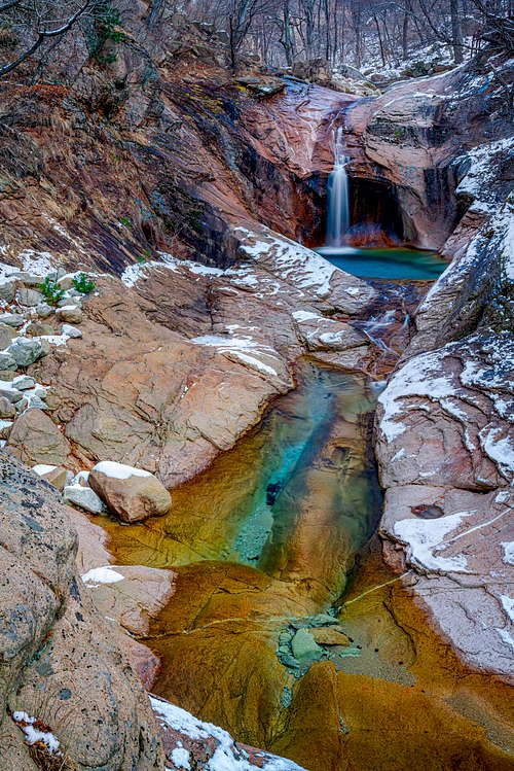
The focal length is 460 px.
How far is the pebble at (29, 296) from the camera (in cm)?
650.4
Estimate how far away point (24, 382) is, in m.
5.742
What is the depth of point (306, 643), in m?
3.320
